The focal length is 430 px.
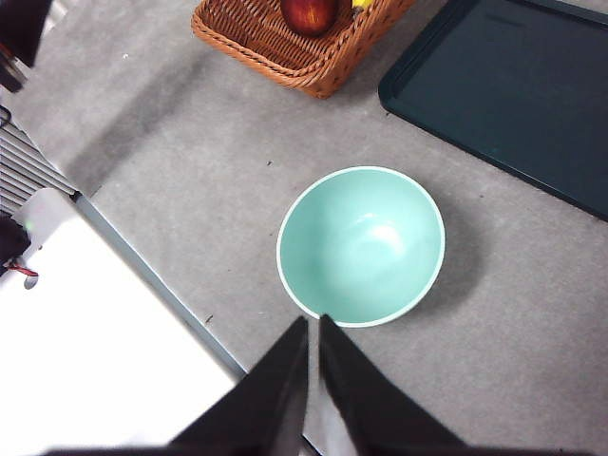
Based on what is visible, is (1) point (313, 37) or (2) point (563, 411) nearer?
(2) point (563, 411)

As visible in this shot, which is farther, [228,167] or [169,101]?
[169,101]

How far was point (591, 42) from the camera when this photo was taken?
0.357m

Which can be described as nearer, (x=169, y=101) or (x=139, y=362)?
(x=139, y=362)

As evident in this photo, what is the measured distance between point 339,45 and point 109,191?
295 millimetres

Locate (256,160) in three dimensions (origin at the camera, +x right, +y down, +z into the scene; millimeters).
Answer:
(-55, -67, 429)

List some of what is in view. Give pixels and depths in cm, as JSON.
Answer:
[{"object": "tray", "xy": [513, 85], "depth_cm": 36.6}, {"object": "plum", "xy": [310, 14], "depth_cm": 42.0}, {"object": "teal bowl", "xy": [361, 246], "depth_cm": 35.3}]

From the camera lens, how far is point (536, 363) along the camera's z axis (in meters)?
0.285

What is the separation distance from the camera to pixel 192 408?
0.350m

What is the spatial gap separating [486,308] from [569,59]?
8.77 inches

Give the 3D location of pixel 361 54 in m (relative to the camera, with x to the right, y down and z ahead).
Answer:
(0.048, -0.168, 0.418)

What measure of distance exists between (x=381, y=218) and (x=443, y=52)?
17.9 centimetres

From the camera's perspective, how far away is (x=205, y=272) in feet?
1.298

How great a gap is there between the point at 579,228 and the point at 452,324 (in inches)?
4.45

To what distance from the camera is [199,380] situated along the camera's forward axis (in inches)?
14.09

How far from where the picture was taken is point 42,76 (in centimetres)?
61.3

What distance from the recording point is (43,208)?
502mm

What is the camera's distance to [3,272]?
475 mm
